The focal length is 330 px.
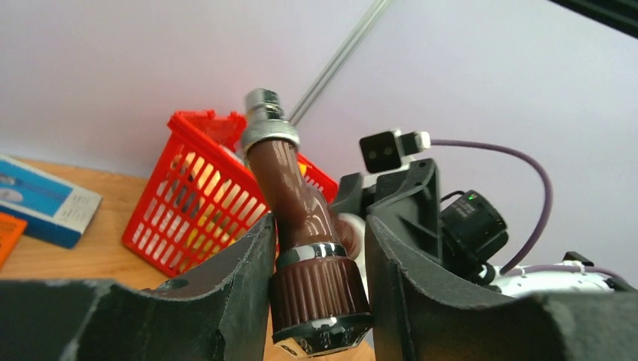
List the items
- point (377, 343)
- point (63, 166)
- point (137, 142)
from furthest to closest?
point (137, 142), point (63, 166), point (377, 343)

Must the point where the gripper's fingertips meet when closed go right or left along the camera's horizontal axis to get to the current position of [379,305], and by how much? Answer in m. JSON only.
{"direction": "right", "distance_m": 0.021}

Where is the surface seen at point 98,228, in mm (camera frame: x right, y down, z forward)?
(-366, 72, 522)

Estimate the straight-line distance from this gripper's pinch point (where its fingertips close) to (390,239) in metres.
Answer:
0.042

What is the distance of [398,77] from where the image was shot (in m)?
0.930

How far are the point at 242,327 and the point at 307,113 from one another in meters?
0.985

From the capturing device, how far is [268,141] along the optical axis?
0.463ft

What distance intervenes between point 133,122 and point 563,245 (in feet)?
3.184

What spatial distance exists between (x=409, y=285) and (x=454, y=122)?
2.807 feet

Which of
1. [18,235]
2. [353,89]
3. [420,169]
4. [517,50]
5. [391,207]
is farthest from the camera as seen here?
[353,89]

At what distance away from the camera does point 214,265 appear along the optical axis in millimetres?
88

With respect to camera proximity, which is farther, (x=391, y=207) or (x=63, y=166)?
(x=63, y=166)

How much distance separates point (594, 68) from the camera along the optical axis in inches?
29.25

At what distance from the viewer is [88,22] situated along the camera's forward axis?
51.1cm

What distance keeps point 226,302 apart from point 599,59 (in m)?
0.988

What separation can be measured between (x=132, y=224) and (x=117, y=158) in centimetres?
26.5

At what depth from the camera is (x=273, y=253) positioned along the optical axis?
132 millimetres

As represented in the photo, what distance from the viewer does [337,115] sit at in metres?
0.991

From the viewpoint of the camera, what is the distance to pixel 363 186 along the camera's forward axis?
0.319m

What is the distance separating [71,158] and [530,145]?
0.997 metres

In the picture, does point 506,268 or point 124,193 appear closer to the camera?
point 506,268

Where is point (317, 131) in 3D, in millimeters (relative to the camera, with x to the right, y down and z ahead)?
(-22, -160, 1008)

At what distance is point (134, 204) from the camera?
0.633 metres

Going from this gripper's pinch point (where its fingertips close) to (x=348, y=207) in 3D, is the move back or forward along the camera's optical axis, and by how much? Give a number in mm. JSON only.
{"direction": "forward", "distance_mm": 127}

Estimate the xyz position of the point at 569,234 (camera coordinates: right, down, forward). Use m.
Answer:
(0.548, 0.113, 0.719)

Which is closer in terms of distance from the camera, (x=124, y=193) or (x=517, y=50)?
(x=124, y=193)

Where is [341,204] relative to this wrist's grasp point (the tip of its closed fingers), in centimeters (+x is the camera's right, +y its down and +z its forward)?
(1.5, 0.0, 12.0)
